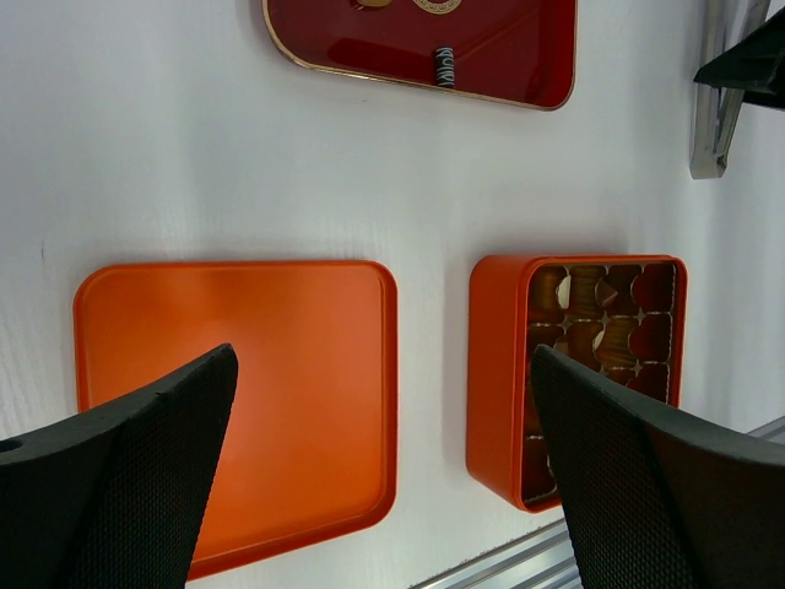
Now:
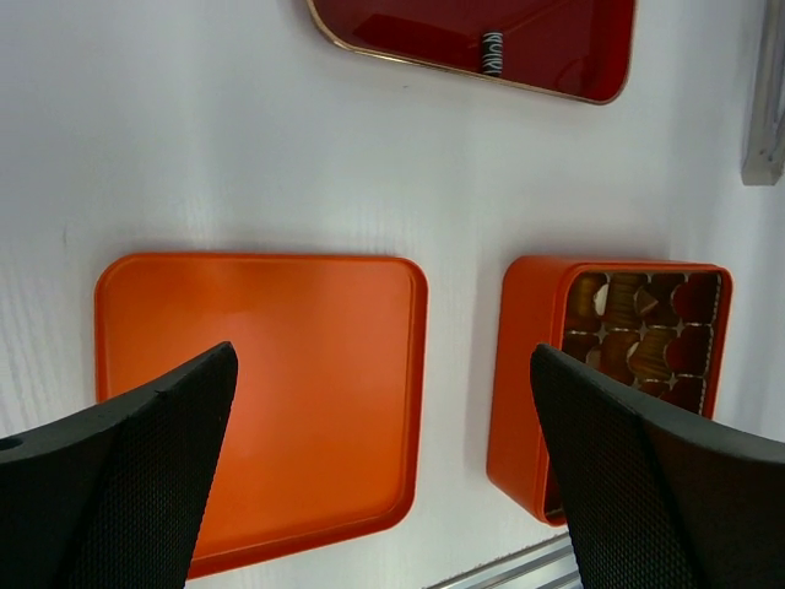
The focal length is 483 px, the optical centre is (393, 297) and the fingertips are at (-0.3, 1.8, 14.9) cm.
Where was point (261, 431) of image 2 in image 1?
[245, 434]
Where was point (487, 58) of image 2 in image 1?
[441, 71]
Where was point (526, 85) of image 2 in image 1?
[480, 95]
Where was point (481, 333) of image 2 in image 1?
[452, 331]
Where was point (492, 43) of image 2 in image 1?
[444, 57]
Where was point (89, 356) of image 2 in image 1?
[69, 367]
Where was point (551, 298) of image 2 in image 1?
[515, 294]
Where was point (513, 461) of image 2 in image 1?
[491, 454]
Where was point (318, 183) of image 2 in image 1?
[287, 193]
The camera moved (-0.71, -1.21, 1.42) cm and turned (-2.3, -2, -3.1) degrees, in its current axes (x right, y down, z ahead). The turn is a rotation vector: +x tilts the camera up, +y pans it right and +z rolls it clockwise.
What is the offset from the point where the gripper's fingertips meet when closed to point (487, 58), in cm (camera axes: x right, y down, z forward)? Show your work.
Match in image 1: (441, 71)
Lens distortion: small
Without the rotation = (441, 71) rotated by (2.3, 2, 3.1) degrees = (472, 49)
Disparity in x = 472 - 487 = -15 px
Pixels from centre = 472 - 393 = 79 px
Depth = (focal length * move right - pixels from centre * move ahead) / disparity = (483 * (-0.71) - 79 * 1.42) / (-15) = (-342.93 - 112.18) / (-15) = -455.11 / (-15) = 30.3 cm
Right of the camera = (x - centre x) * depth / focal length = (487 - 393) * 30.3 / 483 = 5.9 cm
Down from the camera = (y - centre y) * depth / focal length = (58 - 297) * 30.3 / 483 = -15.0 cm
Offset = (right, down, depth) - fingertips = (5.9, -15.0, 30.3) - (-0.3, 1.8, 14.9) = (6.2, -16.8, 15.4) cm
Between the fingers? no
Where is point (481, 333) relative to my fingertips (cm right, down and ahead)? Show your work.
Match in image 1: (452, 331)
Lens distortion: small
Without the rotation = (452, 331) rotated by (2.3, 2, 3.1) degrees = (468, 315)
Disparity in y = 315 - 333 = -18 px
Pixels from centre = 315 - 297 = 18 px
Depth = (focal length * move down - pixels from centre * move ahead) / disparity = (483 * (-1.21) - 18 * 1.42) / (-18) = (-584.43 - 25.56) / (-18) = -609.99 / (-18) = 33.9 cm
Right of the camera = (x - centre x) * depth / focal length = (481 - 393) * 33.9 / 483 = 6.2 cm
Down from the camera = (y - centre y) * depth / focal length = (333 - 297) * 33.9 / 483 = 2.5 cm
Offset = (right, down, depth) - fingertips = (6.2, 2.5, 33.9) - (-0.3, 1.8, 14.9) = (6.5, 0.7, 19.0) cm
Between the fingers? no
